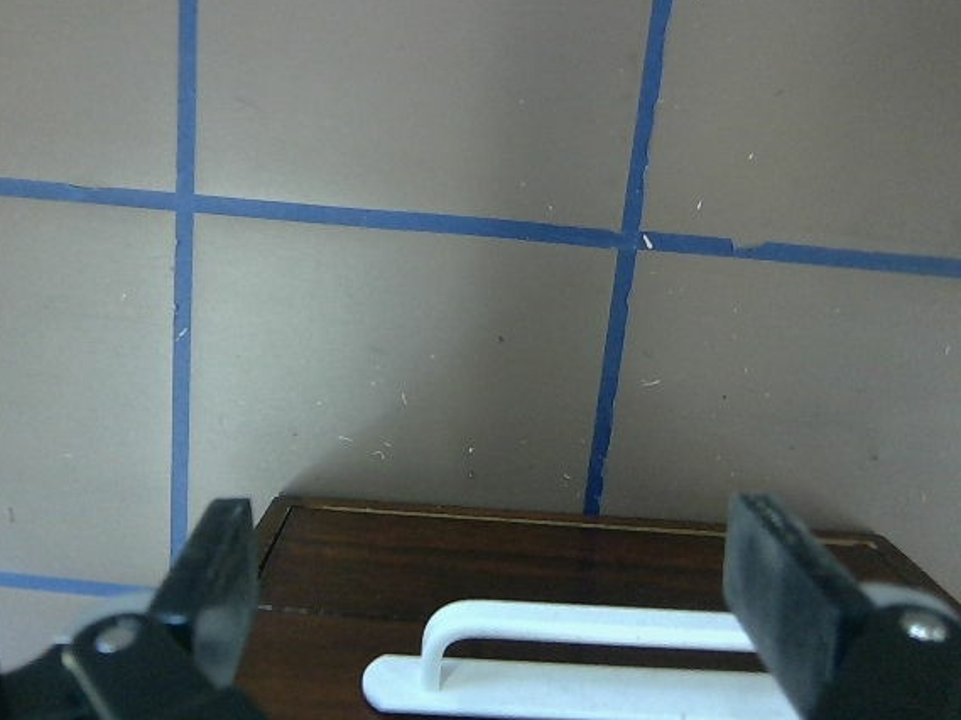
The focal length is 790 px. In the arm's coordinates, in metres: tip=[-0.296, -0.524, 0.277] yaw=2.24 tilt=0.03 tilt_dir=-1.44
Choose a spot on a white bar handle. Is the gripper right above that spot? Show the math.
White bar handle: pixel (478, 617)
Going straight down, the gripper lands at: (481, 288)
Offset right in the picture: about -0.002 m
Offset up in the picture: about -0.095 m
Picture right, in the arm's axes = (cos(yaw), sin(yaw)) = (cos(2.24), sin(2.24)) = (-0.620, 0.784)
Picture up, in the arm's axes = (-sin(yaw), cos(yaw)) = (-0.784, -0.620)
Move = offset right * picture right + offset up * picture up = -0.002 * (-0.620, 0.784) + (-0.095) * (-0.784, -0.620) = (0.076, 0.057) m
New position = tip + move = (-0.296, -0.524) + (0.076, 0.057) = (-0.220, -0.467) m
Distance to move = sqrt(0.076^2 + 0.057^2) = 0.095 m
Lined up (within 0.02 m)? 0.095 >= 0.02, so no
